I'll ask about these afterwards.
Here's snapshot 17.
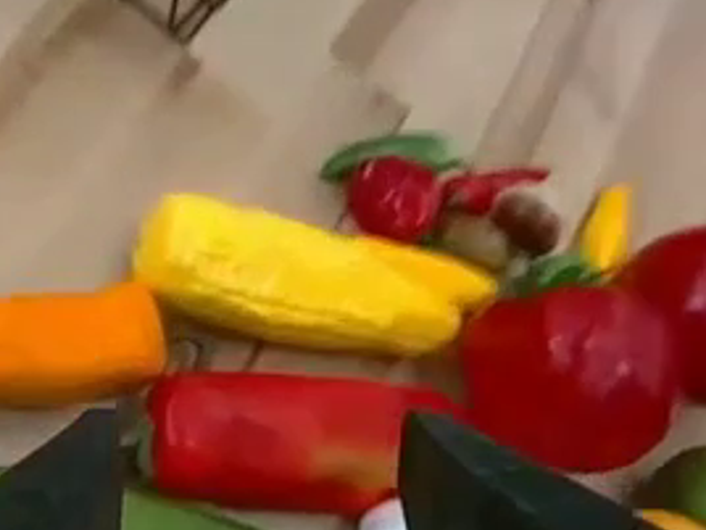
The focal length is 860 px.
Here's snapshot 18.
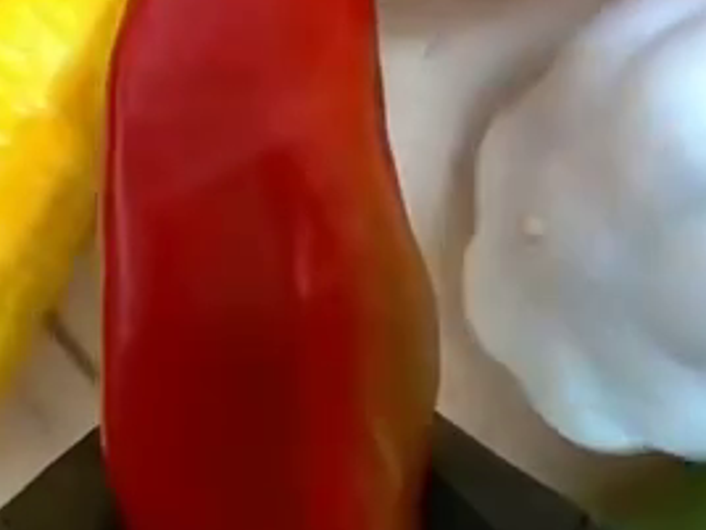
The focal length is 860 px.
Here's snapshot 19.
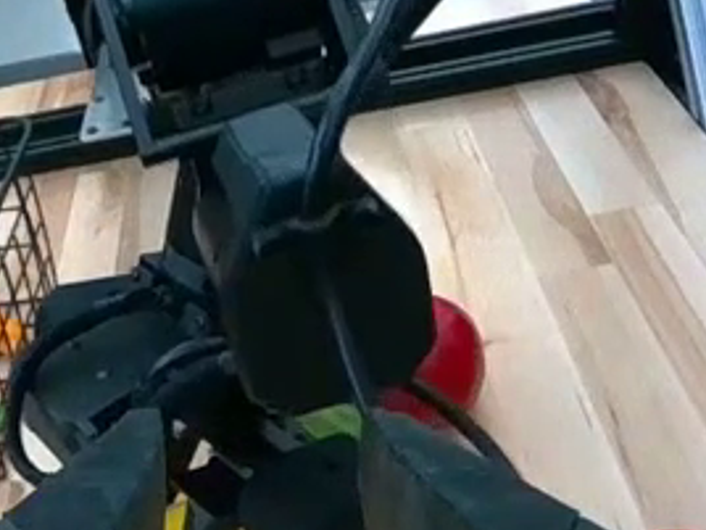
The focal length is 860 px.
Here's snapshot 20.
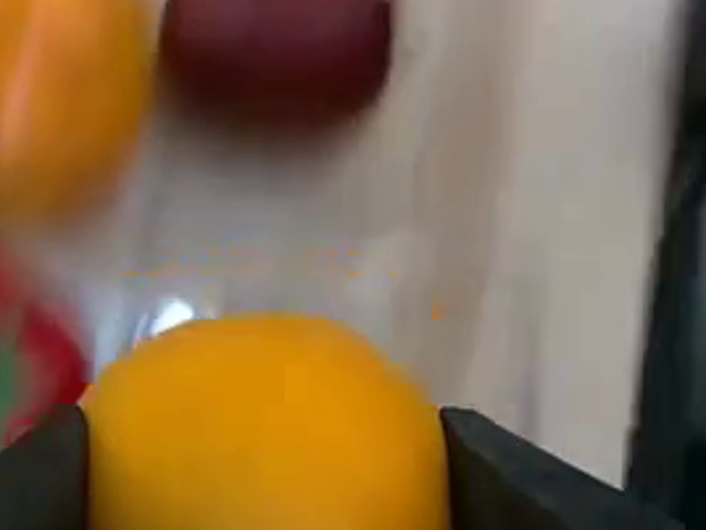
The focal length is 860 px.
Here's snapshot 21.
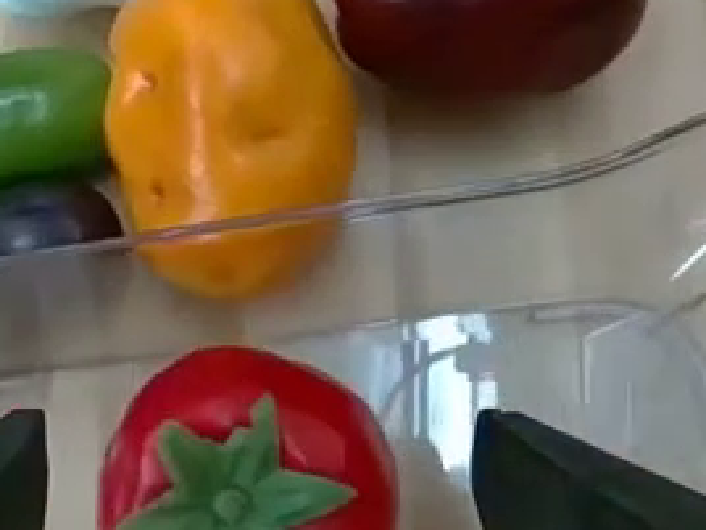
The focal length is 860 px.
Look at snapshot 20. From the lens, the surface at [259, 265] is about 30 cm away.
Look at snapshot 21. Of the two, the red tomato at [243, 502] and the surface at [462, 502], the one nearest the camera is the red tomato at [243, 502].
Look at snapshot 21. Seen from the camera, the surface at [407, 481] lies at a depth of 23 cm.
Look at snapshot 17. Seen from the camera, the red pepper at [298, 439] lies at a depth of 25 cm.
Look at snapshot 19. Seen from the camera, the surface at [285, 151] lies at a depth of 23 cm.
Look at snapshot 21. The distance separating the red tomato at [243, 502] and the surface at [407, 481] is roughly 8 cm.
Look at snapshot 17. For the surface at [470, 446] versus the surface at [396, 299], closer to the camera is the surface at [470, 446].
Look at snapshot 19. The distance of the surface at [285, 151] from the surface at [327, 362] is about 6 cm.
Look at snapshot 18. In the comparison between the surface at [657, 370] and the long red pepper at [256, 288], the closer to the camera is the long red pepper at [256, 288].
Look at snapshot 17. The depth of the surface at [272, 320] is 27 cm.
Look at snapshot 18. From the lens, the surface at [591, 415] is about 12 cm away.
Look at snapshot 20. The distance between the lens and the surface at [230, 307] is 29 cm.
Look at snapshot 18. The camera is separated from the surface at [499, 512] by 8 cm.
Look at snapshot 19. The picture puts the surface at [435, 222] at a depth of 58 cm.
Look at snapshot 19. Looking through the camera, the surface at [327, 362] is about 23 cm away.
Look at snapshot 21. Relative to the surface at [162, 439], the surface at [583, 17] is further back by 4 cm.
